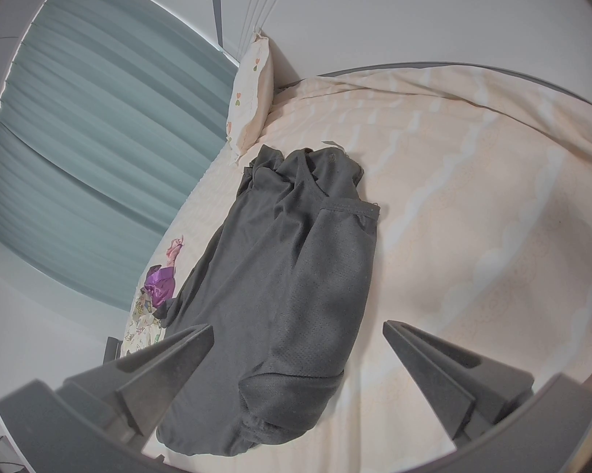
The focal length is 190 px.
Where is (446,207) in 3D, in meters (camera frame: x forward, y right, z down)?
(0.120, 0.115, -0.021)

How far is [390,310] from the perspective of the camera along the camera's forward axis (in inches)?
4.67

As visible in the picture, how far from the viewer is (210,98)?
3.825ft

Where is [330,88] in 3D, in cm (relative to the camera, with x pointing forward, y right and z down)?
(38.6, 8.7, -36.3)

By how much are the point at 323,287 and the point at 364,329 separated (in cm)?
4.4

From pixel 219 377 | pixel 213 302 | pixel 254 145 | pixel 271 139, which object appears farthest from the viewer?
pixel 254 145

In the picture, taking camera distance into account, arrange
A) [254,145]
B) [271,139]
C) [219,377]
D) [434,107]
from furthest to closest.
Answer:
[254,145]
[271,139]
[219,377]
[434,107]

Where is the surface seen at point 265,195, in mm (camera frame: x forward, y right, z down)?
(330, -55, -73)

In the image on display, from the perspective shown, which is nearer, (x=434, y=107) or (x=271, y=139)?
(x=434, y=107)

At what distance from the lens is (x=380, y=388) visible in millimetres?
96

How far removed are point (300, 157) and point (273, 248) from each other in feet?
0.444

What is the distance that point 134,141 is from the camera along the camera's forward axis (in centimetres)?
110.2

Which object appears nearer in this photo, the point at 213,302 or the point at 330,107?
the point at 213,302

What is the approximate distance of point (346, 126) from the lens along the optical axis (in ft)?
0.900

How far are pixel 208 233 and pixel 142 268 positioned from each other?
6.702 feet

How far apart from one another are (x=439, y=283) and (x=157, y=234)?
2.138 m

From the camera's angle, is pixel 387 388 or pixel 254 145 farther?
pixel 254 145

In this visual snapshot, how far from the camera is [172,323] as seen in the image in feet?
1.288

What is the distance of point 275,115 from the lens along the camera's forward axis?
579 millimetres

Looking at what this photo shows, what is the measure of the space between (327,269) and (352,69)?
421 mm

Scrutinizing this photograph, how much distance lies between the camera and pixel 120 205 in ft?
4.354

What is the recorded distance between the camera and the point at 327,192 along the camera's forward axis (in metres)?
0.230

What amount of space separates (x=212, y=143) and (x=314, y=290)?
1.637 m
